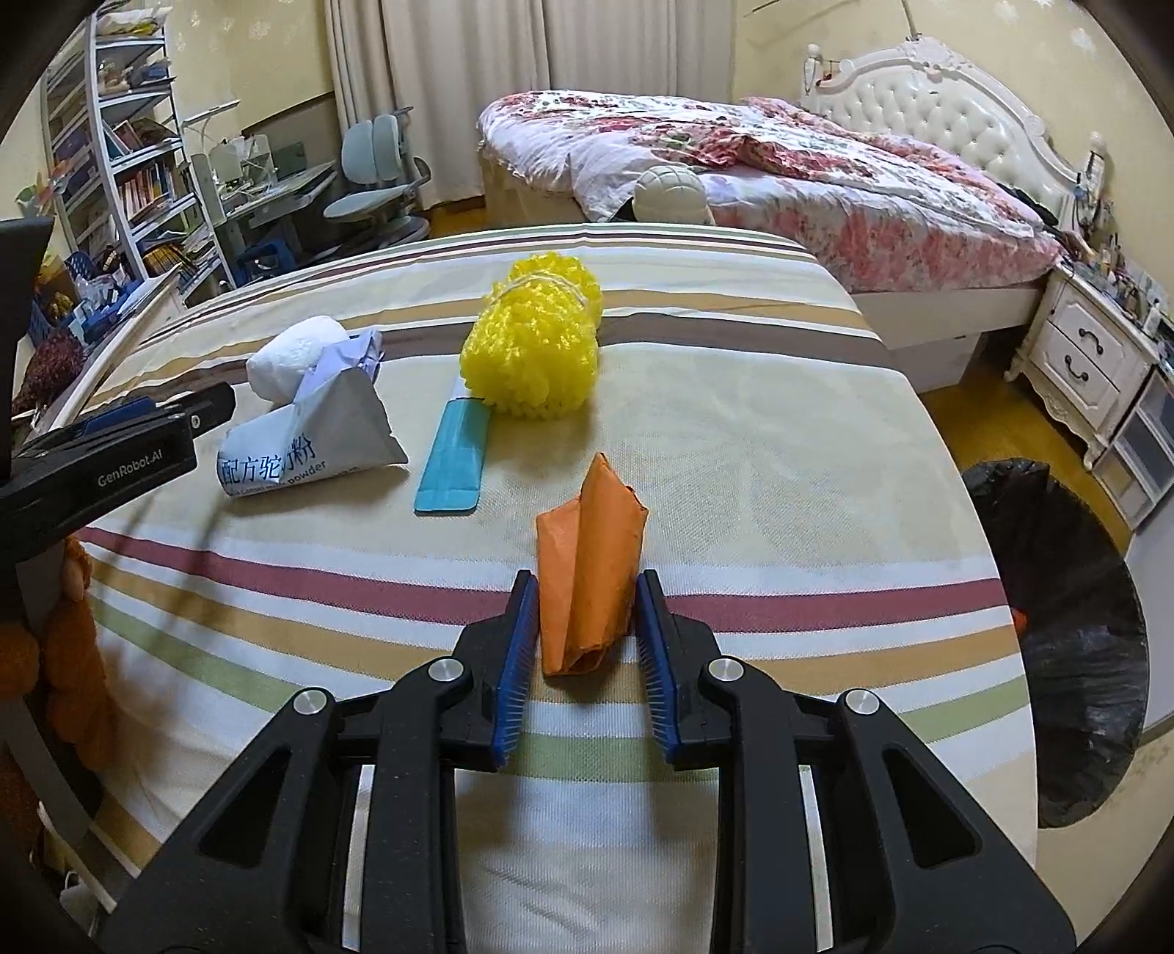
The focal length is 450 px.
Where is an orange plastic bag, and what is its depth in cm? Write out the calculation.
Position in the image: (593, 538)
Endpoints: (590, 468), (596, 667)
Size in the image = √((596 - 590)² + (667 - 468)²) = 199 px
Actual size ≈ 5.3 cm
Distance from the camera = focal length · actual size / size in the image = 450 · 5.3 / 199 = 12.0 cm
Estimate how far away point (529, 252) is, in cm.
29.6
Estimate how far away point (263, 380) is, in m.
0.172
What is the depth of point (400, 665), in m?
0.114
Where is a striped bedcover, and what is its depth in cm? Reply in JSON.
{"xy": [813, 521], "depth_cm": 14.0}
